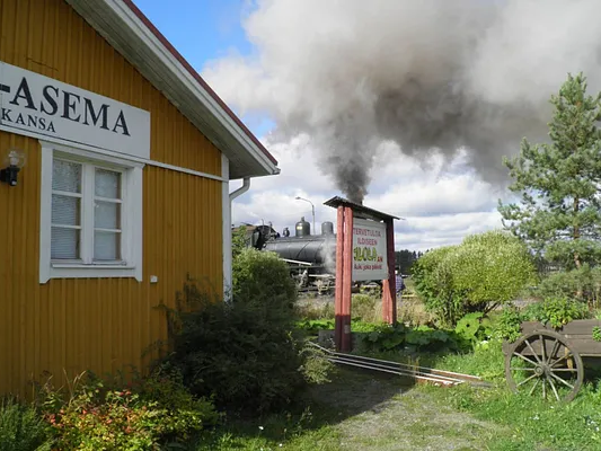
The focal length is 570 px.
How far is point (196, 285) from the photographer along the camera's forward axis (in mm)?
7744

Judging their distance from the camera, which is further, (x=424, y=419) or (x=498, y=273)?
(x=498, y=273)

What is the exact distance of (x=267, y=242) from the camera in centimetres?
3319

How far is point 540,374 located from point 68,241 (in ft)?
19.7

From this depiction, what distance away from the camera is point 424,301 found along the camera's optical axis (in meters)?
13.6

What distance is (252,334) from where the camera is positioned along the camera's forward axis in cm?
684

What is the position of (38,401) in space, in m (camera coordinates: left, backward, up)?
(2.55, -5.52, -1.72)

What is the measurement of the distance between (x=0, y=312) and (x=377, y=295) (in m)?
17.4

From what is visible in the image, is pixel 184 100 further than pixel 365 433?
Yes

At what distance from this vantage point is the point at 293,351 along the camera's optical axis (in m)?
7.03

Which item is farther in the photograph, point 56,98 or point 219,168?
point 219,168

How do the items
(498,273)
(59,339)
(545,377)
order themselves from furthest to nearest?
(498,273) → (545,377) → (59,339)

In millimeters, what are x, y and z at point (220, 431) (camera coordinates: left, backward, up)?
(852, -6067, -2189)

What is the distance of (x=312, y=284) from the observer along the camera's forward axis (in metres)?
28.7

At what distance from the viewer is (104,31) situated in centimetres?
677

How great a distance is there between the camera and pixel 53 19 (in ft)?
20.4

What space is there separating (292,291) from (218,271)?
9.49 metres

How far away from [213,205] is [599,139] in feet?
32.0

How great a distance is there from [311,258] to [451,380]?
20.8 m

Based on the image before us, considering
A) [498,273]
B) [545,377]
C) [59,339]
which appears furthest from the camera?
[498,273]

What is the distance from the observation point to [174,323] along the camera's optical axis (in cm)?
738

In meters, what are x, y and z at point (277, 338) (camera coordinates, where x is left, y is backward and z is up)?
(0.28, -7.09, -1.41)

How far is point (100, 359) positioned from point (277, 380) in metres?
2.04
